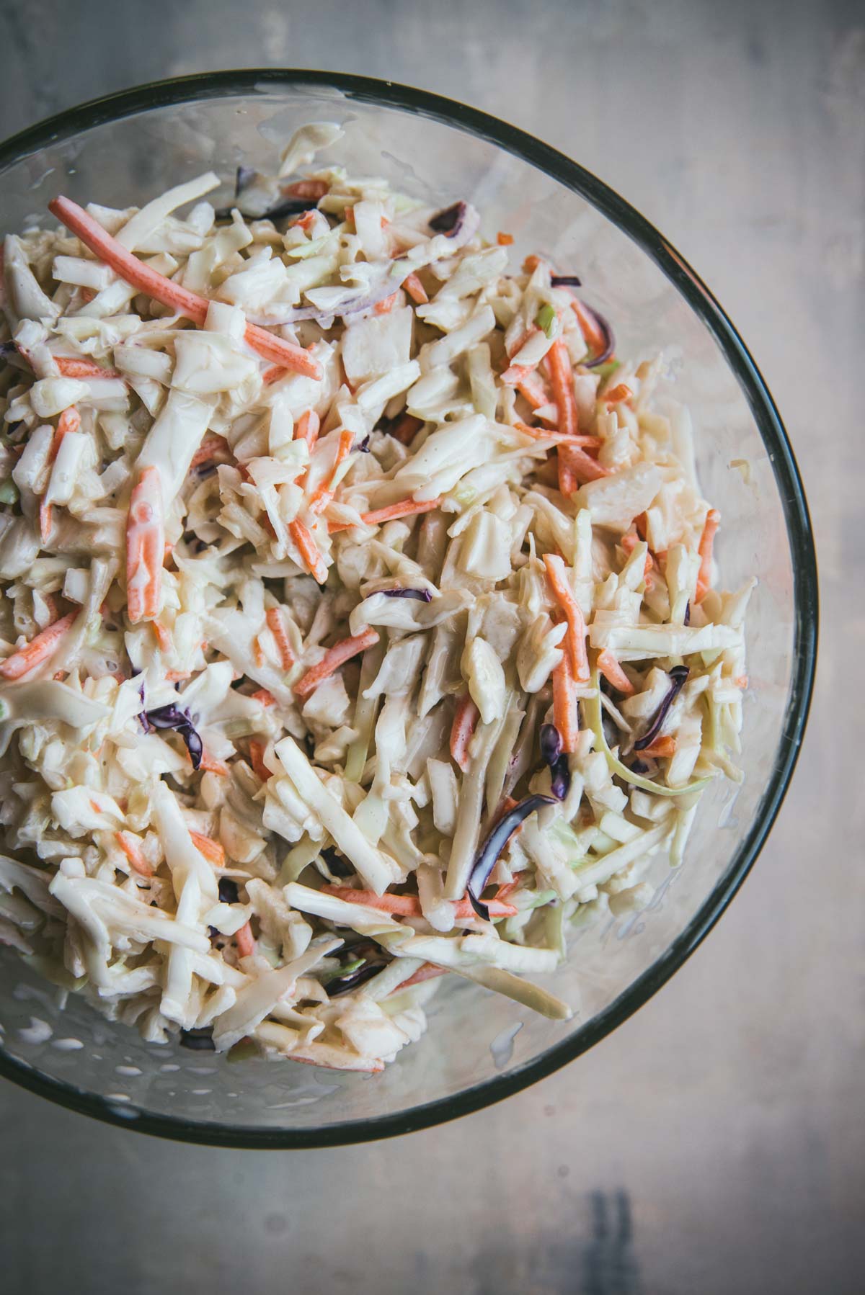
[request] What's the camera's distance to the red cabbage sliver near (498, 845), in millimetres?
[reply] The range from the camera to the red cabbage sliver near (498, 845) is 241 millimetres.
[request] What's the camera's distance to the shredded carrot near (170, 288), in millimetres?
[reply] The range from the camera to the shredded carrot near (170, 288) is 237 millimetres.
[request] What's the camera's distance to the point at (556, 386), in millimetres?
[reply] The range from the camera to the point at (556, 386) is 259 millimetres.
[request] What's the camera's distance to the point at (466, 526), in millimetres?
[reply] The range from the camera to the point at (466, 526) is 244 millimetres.
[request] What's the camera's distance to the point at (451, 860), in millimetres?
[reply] The range from the camera to the point at (451, 860) is 242 millimetres.
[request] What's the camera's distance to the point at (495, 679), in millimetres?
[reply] The range from the camera to the point at (495, 679) is 237 millimetres.
